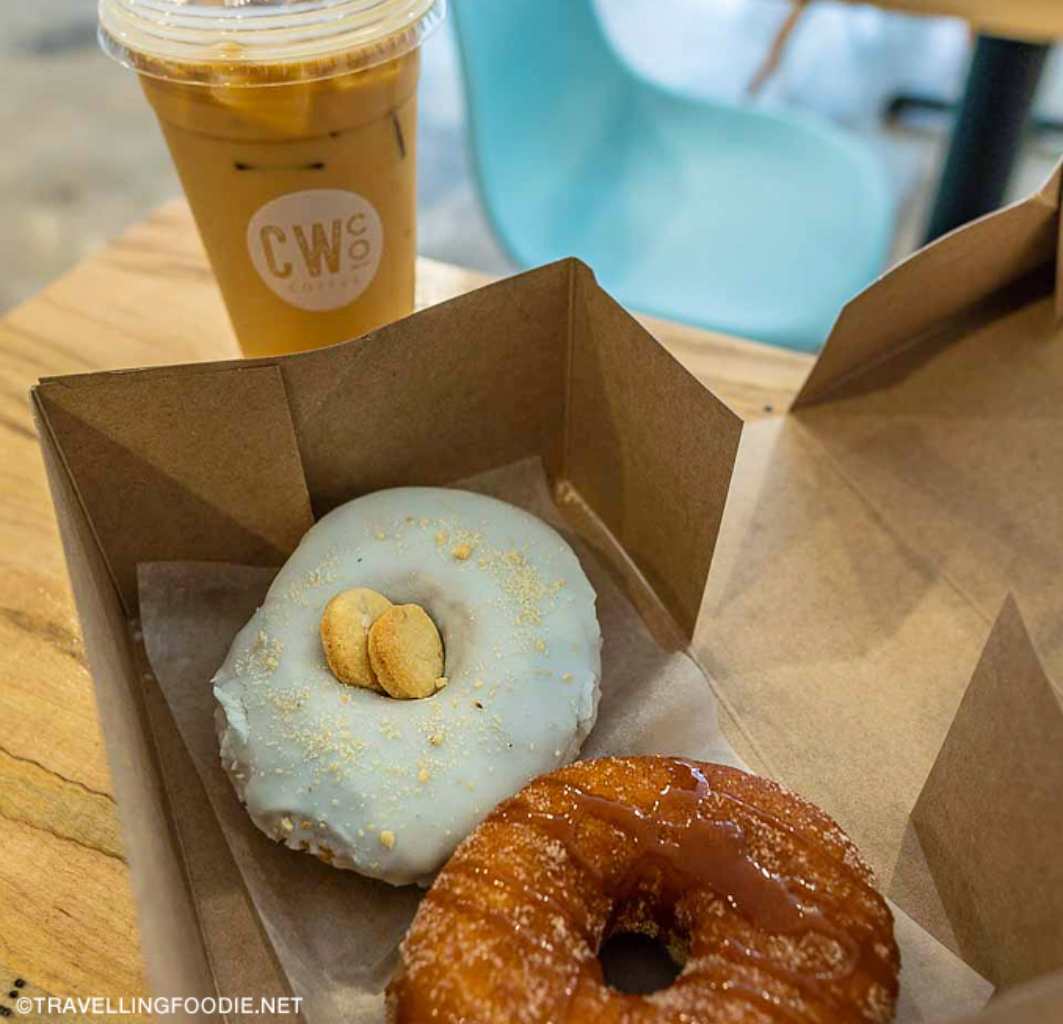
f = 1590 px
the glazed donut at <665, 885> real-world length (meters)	0.094
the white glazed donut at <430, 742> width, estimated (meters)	0.093
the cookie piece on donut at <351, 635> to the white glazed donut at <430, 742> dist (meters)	0.032
